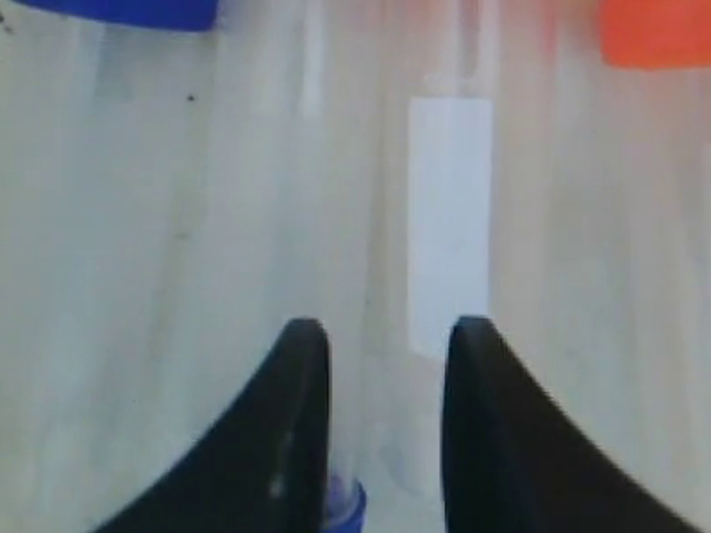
wrist-cam TCP alignment to the white label (m; use signs: + is right and up): [0.012, 0.006]
gripper advance needed to reach the white label (m): 0.052
